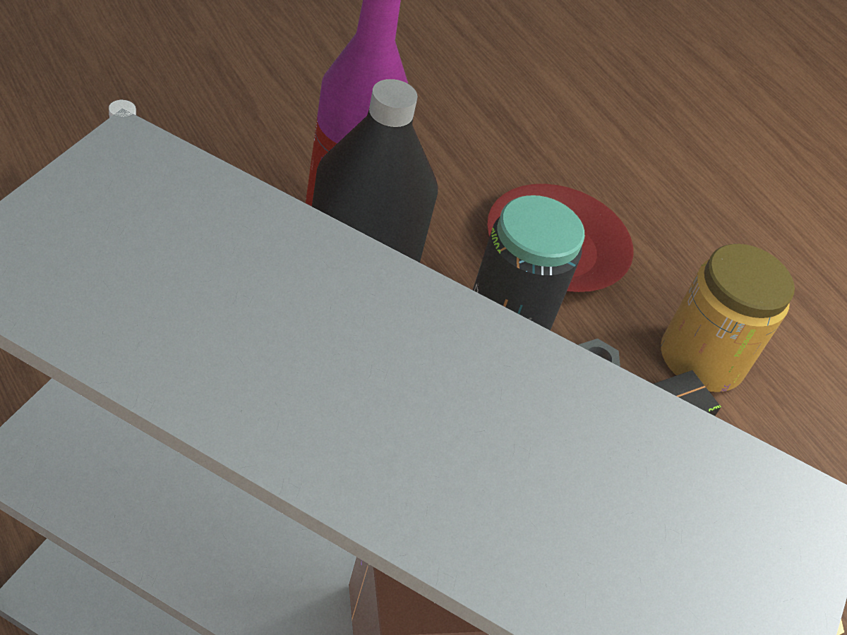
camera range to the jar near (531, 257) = 88.1 centimeters
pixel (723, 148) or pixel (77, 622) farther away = Pixel (723, 148)
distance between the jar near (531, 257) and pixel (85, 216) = 42.0 centimeters
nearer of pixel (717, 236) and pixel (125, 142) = Pixel (125, 142)
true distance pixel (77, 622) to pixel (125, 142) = 35.9 centimeters
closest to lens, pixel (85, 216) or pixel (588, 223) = Pixel (85, 216)
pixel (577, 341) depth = 102.9 centimeters
